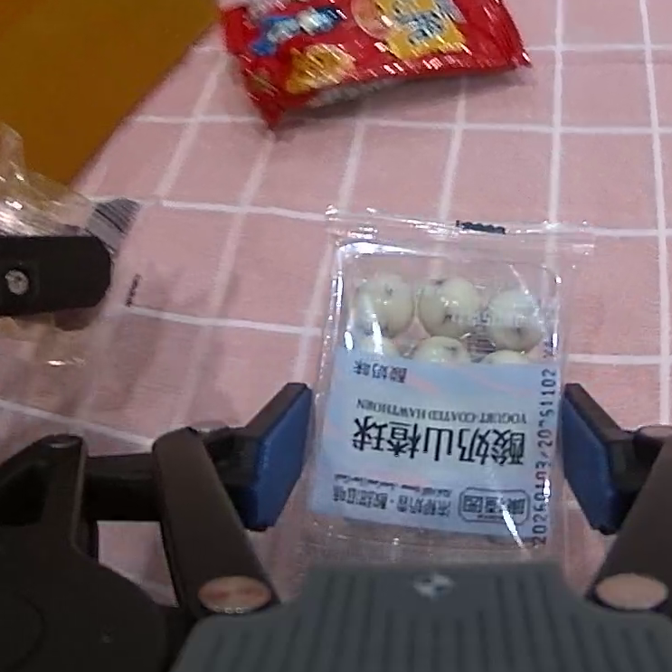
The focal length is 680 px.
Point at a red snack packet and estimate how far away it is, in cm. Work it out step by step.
Location: (352, 31)
Edges: (239, 63), (501, 0)
Span in the image = sqrt((501 - 239)^2 + (63 - 0)^2) = 269 px
True span: about 11.3 cm
Distance from the camera = focal length * true span / span in the image = 680 * 11.3 / 269 = 28.6 cm
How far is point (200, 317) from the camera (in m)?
0.227
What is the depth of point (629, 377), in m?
0.201
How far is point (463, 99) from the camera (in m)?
0.268
